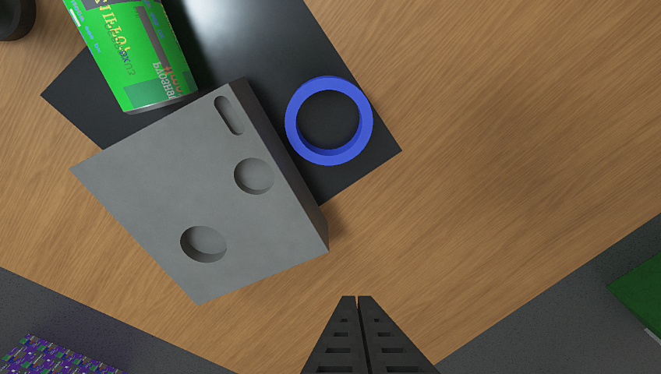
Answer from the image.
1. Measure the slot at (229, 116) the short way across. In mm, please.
15
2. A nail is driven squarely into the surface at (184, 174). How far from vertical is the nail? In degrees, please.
0
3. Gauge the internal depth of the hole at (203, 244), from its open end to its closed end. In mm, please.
17
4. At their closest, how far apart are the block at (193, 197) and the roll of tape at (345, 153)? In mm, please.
14
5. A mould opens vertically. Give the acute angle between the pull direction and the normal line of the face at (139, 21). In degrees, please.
45
